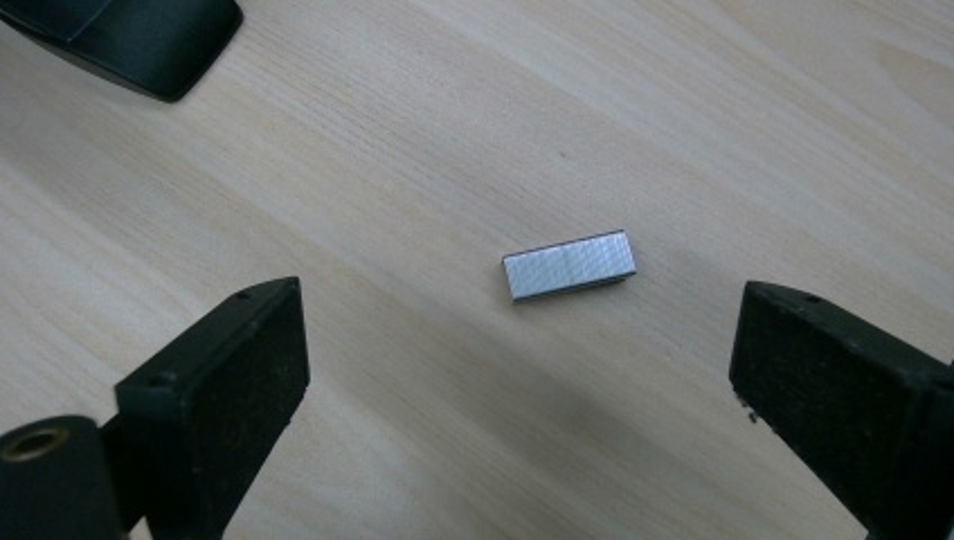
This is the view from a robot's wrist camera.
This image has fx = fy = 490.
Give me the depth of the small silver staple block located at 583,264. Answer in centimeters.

Around 13.0 centimeters.

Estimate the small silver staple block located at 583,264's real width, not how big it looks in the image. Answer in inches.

Around 0.5 inches.

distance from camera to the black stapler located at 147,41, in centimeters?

Around 14.3 centimeters.

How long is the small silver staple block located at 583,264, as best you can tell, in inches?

Around 1.3 inches.

